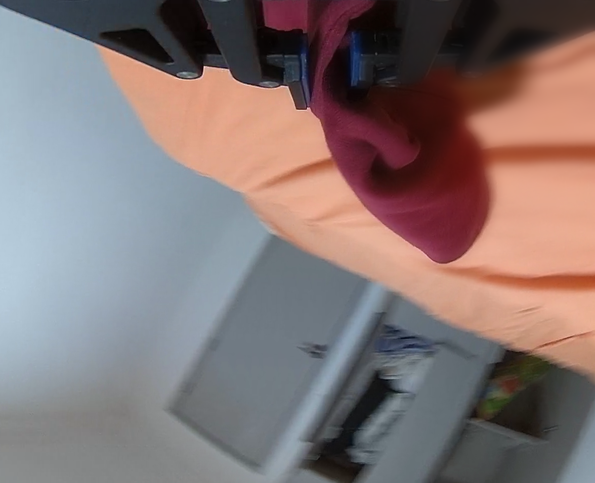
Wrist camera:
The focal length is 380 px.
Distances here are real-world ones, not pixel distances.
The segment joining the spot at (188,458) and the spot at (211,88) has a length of 2.99 m.
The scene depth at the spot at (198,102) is 0.58 m.
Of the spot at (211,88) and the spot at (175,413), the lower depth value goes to the spot at (211,88).
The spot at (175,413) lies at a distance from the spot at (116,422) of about 0.57 m.
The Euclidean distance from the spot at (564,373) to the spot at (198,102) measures 3.15 m.
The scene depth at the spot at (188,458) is 2.62 m.
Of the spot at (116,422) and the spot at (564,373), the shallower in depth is the spot at (564,373).
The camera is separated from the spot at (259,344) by 2.84 m.
